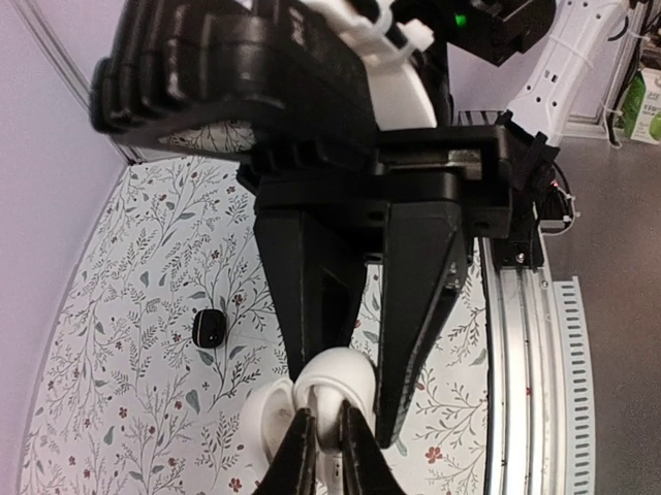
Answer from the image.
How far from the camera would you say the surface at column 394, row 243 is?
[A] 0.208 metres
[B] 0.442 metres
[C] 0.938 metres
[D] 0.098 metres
D
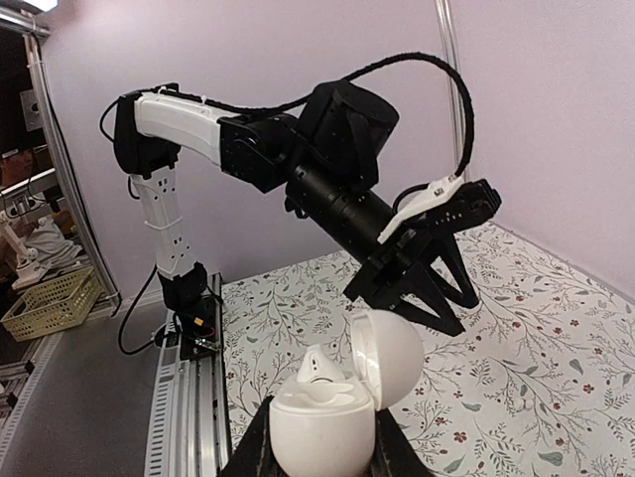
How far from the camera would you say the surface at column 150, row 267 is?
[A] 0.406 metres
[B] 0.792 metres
B
